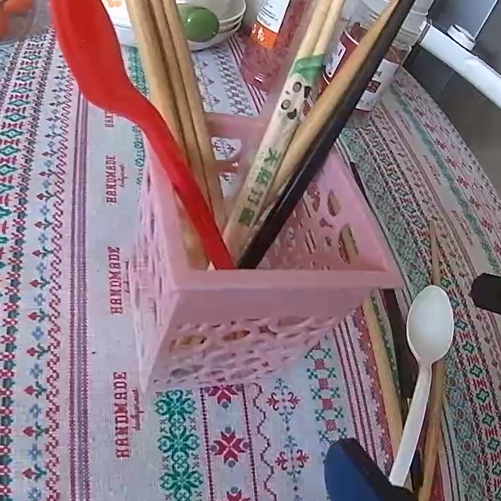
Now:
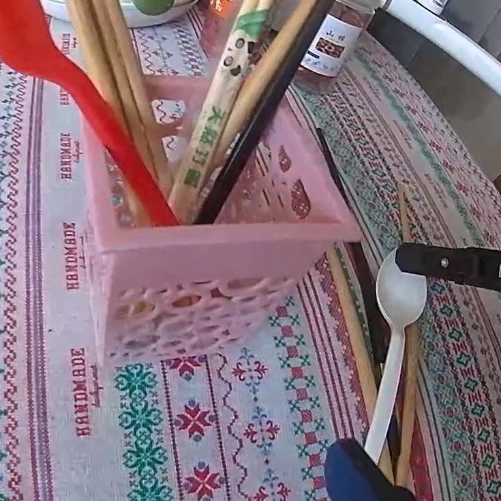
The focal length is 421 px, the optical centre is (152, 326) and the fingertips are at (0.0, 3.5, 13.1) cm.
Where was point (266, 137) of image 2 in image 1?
[316, 180]
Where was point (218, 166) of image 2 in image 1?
[269, 205]
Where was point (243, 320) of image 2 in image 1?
[282, 353]
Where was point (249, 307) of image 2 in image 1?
[291, 342]
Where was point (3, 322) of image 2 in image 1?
[47, 342]
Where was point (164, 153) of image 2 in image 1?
[220, 189]
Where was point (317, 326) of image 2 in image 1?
[347, 359]
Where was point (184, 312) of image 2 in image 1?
[231, 345]
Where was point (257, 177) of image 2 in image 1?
[303, 217]
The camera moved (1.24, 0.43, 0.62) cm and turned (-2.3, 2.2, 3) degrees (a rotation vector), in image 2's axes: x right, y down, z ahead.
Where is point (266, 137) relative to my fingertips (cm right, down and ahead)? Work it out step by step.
Match in image 1: (316, 180)
Lens distortion: too large to triangulate
Depth by eye ~ 14.3 cm
Right of the camera ~ 4.3 cm
Down from the camera ~ -7.1 cm
From the fingertips = (right, down, depth) - fingertips = (4.3, -7.1, 14.3) - (0.0, 3.5, 13.1) = (4.3, -10.6, 1.2) cm
Between the fingers? no
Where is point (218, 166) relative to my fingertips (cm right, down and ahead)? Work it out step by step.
Match in image 1: (269, 205)
Lens distortion: too large to triangulate
Depth by eye ~ 14.7 cm
Right of the camera ~ 2.5 cm
Down from the camera ~ -6.0 cm
From the fingertips = (right, down, depth) - fingertips = (2.5, -6.0, 14.7) - (0.0, 3.5, 13.1) = (2.5, -9.5, 1.6) cm
Between the fingers? no
